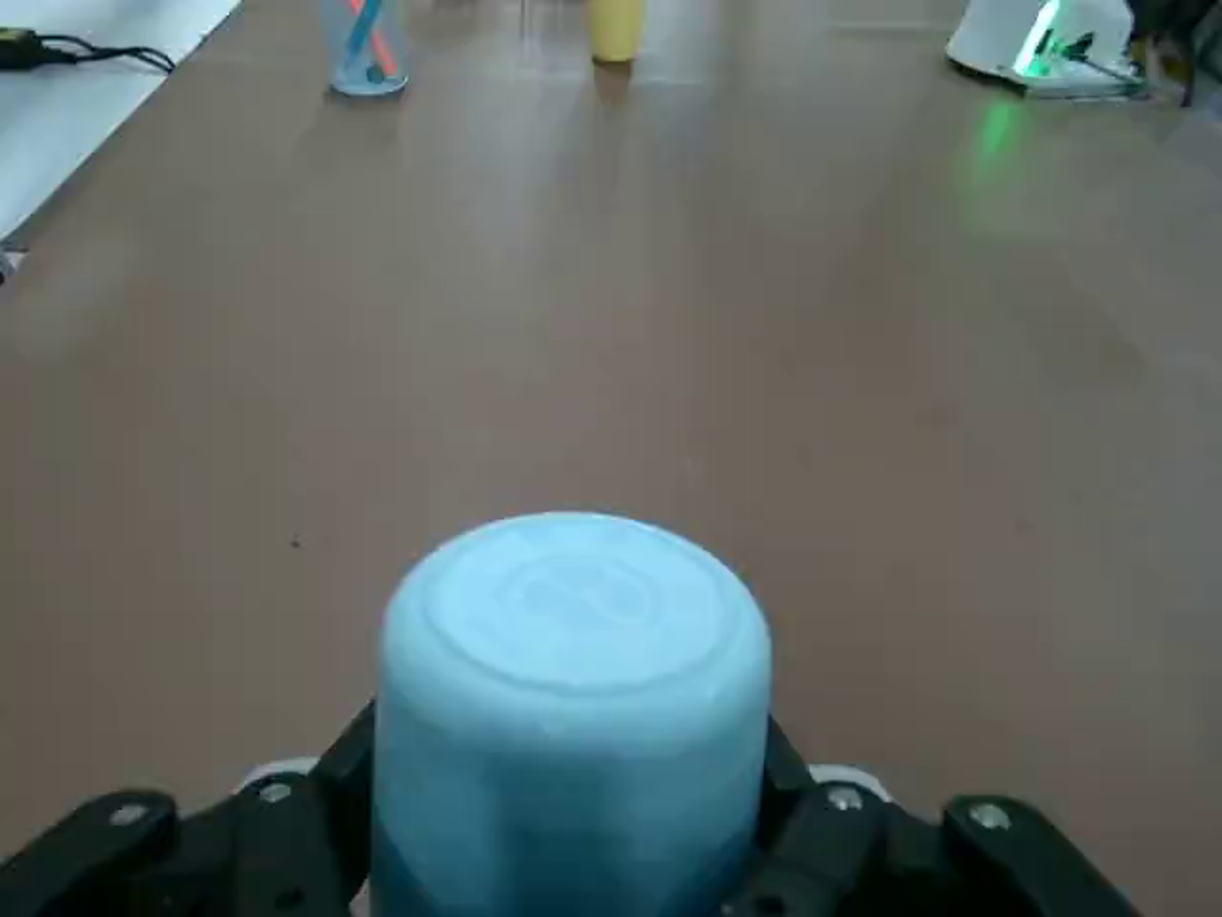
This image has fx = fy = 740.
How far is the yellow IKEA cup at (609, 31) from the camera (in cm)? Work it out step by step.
Real size ≈ 6.0 cm
Edges: (590, 31), (640, 31)
Apparent size = 640 − 590 = 50 px
Depth = focal length × real size ÷ apparent size = 740 × 6.0 ÷ 50 = 88.8 cm
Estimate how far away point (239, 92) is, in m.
0.775
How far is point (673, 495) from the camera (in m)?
0.425
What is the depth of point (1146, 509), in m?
0.436
